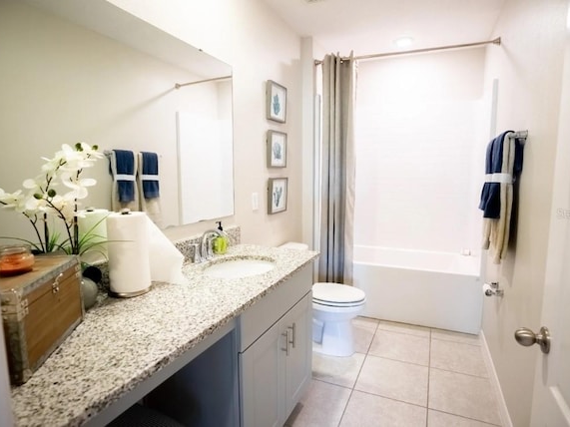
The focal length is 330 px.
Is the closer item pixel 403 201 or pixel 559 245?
pixel 559 245

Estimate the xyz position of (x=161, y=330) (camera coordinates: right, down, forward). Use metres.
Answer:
(-0.34, 0.33, 0.91)

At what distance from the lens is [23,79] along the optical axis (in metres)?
1.00

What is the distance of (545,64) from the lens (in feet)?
4.33

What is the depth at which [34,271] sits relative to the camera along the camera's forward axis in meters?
0.79

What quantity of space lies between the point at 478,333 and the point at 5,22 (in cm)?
323

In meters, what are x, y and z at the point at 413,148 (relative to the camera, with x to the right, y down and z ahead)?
(1.34, -0.68, 3.36)

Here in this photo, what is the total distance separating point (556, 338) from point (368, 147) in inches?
118

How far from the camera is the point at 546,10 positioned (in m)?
1.33

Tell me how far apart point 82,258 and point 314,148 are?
6.61 feet

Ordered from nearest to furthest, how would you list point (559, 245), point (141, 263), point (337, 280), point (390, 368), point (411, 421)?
point (559, 245), point (141, 263), point (411, 421), point (390, 368), point (337, 280)

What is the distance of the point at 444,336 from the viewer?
2.59 metres

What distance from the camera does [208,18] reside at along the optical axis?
1.67 metres

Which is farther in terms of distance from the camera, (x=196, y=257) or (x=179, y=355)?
(x=196, y=257)

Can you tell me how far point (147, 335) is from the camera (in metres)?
0.89

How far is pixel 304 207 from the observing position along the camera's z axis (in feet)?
9.40

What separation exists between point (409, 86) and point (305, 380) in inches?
116

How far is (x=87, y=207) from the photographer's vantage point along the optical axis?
1190mm

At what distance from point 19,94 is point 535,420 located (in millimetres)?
1747

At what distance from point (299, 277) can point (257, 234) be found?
2.28ft

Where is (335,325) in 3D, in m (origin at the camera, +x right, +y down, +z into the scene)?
(0.37, 0.81, 2.34)

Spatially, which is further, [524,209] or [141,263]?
[524,209]

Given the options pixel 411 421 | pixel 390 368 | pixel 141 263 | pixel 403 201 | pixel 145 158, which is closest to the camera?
pixel 141 263
